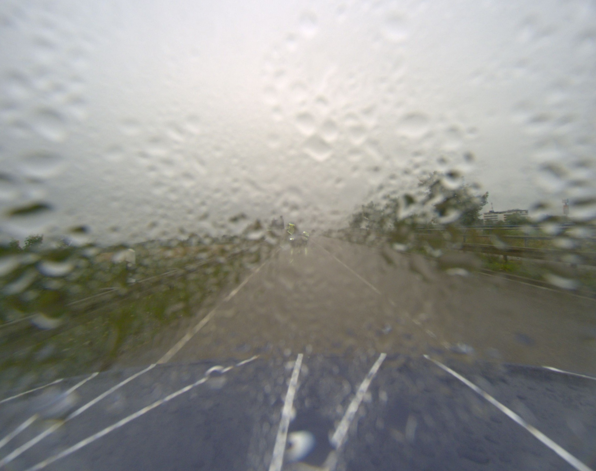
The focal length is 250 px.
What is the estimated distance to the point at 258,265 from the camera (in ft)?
39.1

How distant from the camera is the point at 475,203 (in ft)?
62.7

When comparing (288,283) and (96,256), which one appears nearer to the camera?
(288,283)

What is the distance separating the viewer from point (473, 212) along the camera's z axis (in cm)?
2049

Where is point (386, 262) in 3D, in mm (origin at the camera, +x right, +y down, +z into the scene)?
(4033, 1235, 11166)

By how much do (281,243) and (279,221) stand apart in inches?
1229

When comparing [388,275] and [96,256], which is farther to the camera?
[96,256]

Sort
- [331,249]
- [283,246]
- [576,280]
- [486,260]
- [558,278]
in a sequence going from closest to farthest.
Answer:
[576,280], [558,278], [486,260], [331,249], [283,246]

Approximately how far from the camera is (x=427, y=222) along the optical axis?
27.5m

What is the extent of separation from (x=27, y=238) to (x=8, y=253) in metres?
1.15

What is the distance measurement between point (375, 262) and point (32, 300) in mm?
11800

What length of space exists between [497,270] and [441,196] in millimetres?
16120

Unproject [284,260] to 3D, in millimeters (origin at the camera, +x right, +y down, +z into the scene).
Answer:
(-716, 1351, 13422)

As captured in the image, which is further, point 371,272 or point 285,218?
point 285,218

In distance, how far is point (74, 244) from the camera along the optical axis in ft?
30.1

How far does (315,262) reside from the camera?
39.8ft

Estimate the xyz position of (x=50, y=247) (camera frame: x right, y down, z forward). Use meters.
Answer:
(-8.37, 0.42, 8.44)

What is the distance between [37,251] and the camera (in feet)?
29.5

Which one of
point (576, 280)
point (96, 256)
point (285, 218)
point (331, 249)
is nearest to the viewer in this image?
point (576, 280)

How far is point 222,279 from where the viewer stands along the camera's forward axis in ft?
28.2

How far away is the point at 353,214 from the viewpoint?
6496 cm

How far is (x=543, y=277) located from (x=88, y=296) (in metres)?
12.5

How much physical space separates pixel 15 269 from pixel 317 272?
10701 millimetres
